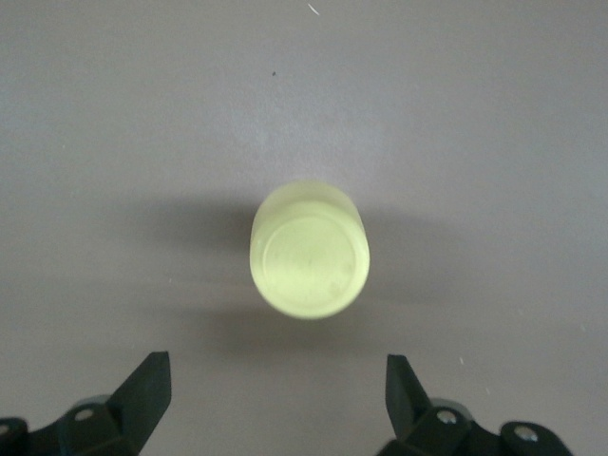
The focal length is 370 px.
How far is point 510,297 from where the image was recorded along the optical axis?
26.0 cm

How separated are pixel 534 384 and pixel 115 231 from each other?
32.0cm

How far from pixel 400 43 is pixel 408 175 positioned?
0.279 feet

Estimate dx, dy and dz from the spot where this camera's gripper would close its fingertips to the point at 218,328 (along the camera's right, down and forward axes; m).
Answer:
(-0.052, 0.010, 0.096)

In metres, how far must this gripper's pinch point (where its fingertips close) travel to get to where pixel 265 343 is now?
0.10

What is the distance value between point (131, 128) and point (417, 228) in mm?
203

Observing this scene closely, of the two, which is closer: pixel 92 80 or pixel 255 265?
pixel 255 265

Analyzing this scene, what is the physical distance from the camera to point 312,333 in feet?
0.86

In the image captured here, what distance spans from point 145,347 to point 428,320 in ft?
0.67

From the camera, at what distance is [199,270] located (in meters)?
0.25

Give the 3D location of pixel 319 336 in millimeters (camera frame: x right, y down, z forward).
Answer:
(9, 76, 261)

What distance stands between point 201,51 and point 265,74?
0.04m

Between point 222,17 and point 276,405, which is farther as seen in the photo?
point 276,405

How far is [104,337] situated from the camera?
25.9 cm

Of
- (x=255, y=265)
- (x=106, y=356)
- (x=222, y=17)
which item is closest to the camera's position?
(x=255, y=265)

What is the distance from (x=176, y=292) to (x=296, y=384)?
0.11 meters

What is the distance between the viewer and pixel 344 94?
0.787ft

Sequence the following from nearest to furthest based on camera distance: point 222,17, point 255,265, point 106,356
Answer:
point 255,265
point 222,17
point 106,356

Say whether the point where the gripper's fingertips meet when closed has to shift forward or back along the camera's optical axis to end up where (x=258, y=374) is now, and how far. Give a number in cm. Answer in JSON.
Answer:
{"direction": "forward", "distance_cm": 10.1}

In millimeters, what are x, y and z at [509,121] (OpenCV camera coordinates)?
(136, -72, 244)

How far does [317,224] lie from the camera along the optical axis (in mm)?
166

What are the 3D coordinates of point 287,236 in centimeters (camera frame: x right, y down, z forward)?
(-0.9, 0.3, 16.6)

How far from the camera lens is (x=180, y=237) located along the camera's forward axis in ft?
0.82

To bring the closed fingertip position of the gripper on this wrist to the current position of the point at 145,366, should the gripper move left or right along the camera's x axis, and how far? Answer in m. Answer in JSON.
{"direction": "left", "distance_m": 0.048}

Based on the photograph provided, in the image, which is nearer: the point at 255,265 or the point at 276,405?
the point at 255,265

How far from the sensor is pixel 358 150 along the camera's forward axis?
24.5 centimetres

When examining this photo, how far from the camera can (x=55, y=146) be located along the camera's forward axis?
24.1 centimetres
